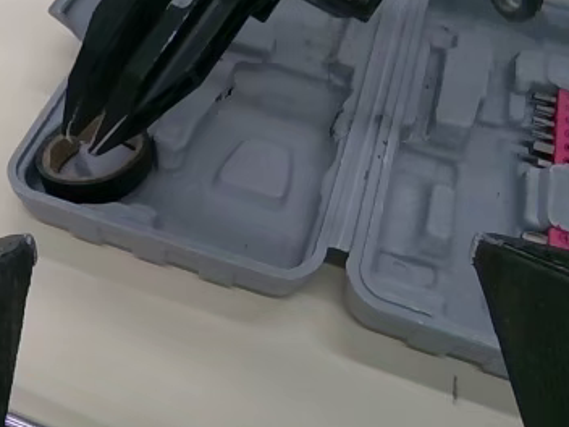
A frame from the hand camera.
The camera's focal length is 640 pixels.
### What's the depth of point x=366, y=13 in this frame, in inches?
Around 7.0 inches

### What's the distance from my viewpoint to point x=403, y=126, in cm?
Around 26.7 centimeters

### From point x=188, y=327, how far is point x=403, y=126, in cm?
Around 11.9 centimeters

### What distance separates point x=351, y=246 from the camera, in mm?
Around 227 millimeters

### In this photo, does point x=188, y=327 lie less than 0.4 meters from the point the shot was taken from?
Yes

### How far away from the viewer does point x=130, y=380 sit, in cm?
Around 21.0 centimeters

